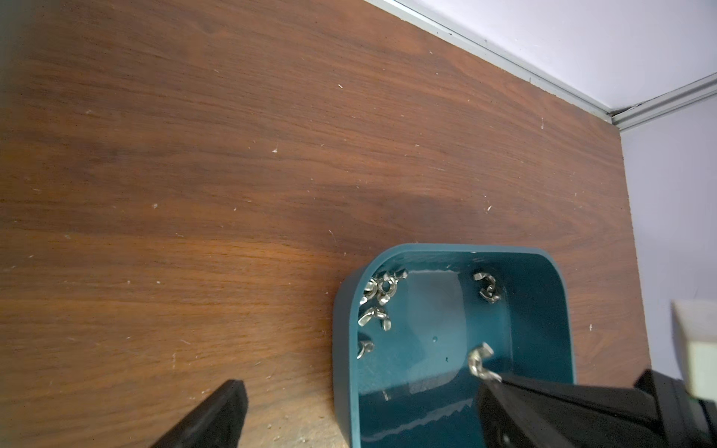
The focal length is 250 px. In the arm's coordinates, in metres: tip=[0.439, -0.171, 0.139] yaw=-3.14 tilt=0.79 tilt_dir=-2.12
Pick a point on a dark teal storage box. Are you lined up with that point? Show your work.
Dark teal storage box: pixel (404, 392)
Spot straight below the gripper: (289, 337)
Offset right in the picture ≈ 0.107 m
Offset up in the picture ≈ -0.052 m
Picture right, in the arm's axes = (cos(yaw), sin(yaw)) = (cos(-3.14), sin(-3.14)) = (-1.000, -0.002)
Picture up, in the arm's axes = (-sin(yaw), cos(yaw)) = (0.002, -1.000)
Move = offset right × picture right + offset up × picture up = 0.107 × (-1.000, -0.002) + (-0.052) × (0.002, -1.000) = (-0.107, 0.052) m
New position = tip + move = (0.439, -0.171) + (-0.107, 0.052) = (0.332, -0.119) m
Length of the move = √((-0.107)² + 0.052²) = 0.119 m
Lined up (within 0.02 m)? 0.119 ≥ 0.02, so no
